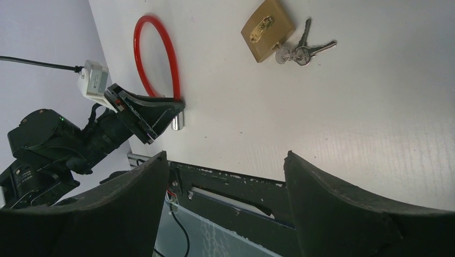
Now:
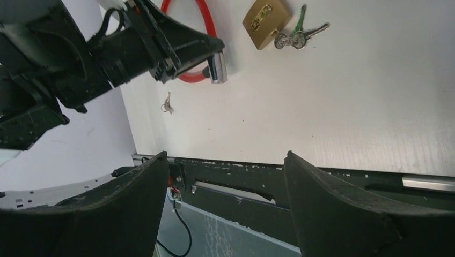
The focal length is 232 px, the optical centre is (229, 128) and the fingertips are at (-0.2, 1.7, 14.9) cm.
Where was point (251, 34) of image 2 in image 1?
[250, 46]
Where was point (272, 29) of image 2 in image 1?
[274, 43]
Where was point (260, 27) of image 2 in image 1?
[260, 39]
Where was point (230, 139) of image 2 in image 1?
[228, 150]
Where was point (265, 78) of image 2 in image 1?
[265, 93]
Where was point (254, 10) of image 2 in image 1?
[254, 20]
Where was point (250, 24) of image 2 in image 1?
[250, 35]
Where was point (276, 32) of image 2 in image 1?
[278, 46]
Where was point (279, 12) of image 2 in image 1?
[281, 24]
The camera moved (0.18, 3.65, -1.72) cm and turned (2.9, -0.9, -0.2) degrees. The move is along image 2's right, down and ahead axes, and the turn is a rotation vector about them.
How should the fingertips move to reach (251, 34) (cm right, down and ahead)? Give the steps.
Same point in image 1: (250, 46)
Lens distortion: small
Without the rotation = (250, 46) rotated by (-2.9, 0.9, 0.2) degrees = (254, 59)
Disparity in y = 59 - 34 = 25 px
Pixels from centre = 59 - 128 = -69 px
Depth = (focal length * move down - pixels from centre * move ahead) / disparity = (232 * 3.65 - (-69) * (-1.72)) / 25 = (846.8 - 118.68) / 25 = 728.12 / 25 = 29.1 cm
Right of the camera = (x - centre x) * depth / focal length = (251 - 229) * 29.1 / 232 = 2.8 cm
Down from the camera = (y - centre y) * depth / focal length = (34 - 128) * 29.1 / 232 = -11.8 cm
From the fingertips = (right, down, depth) - fingertips = (2.8, -11.8, 29.1) - (-0.2, 1.7, 14.9) = (3.0, -13.5, 14.2) cm
Is that point where the fingertips would close? no
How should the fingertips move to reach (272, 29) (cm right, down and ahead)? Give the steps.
Same point in image 1: (274, 43)
Lens distortion: small
Without the rotation = (274, 43) rotated by (-2.9, 0.9, 0.2) degrees = (277, 56)
Disparity in y = 56 - 29 = 27 px
Pixels from centre = 56 - 128 = -72 px
Depth = (focal length * move down - pixels from centre * move ahead) / disparity = (232 * 3.65 - (-72) * (-1.72)) / 27 = (846.8 - 123.84) / 27 = 722.96 / 27 = 26.8 cm
Right of the camera = (x - centre x) * depth / focal length = (272 - 229) * 26.8 / 232 = 5.0 cm
Down from the camera = (y - centre y) * depth / focal length = (29 - 128) * 26.8 / 232 = -11.4 cm
From the fingertips = (right, down, depth) - fingertips = (5.0, -11.4, 26.8) - (-0.2, 1.7, 14.9) = (5.2, -13.1, 11.9) cm
Is that point where the fingertips would close? no
